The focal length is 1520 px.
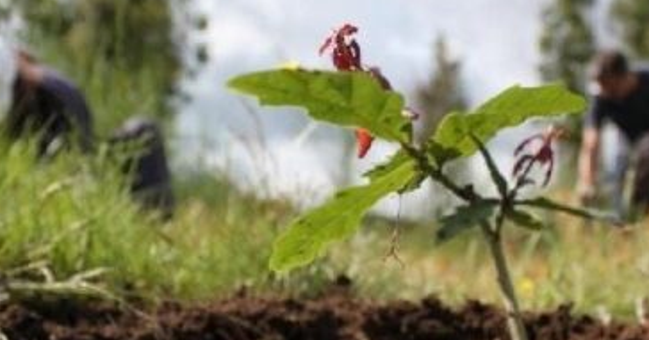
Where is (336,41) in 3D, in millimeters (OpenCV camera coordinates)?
(11, -126, 1494)

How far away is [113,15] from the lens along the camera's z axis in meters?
11.7

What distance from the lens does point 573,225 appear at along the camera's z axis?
18.9ft

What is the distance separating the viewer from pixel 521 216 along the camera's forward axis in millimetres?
1464

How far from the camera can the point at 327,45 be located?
1.49 meters

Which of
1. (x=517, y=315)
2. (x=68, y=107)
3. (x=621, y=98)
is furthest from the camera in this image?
(x=621, y=98)

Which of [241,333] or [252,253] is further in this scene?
[252,253]

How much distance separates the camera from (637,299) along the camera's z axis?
3.50m

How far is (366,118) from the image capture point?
133 centimetres

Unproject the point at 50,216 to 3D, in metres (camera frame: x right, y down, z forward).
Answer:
(-0.60, 0.10, 3.33)

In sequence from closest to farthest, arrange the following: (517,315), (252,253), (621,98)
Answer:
(517,315)
(252,253)
(621,98)

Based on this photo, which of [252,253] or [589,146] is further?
[589,146]

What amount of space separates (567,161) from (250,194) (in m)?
6.12

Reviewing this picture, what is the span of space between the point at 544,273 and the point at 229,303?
2.02 meters

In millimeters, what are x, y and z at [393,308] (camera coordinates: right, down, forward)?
(128, 260, 2823)

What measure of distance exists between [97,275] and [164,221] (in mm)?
1630

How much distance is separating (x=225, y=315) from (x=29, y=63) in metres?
3.44

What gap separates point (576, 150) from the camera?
16.2 meters

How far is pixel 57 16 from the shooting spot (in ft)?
33.6

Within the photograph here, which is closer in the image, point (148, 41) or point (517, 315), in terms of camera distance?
point (517, 315)

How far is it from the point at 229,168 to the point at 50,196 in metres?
1.46

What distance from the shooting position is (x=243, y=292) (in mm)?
3007

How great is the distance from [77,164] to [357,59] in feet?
9.37
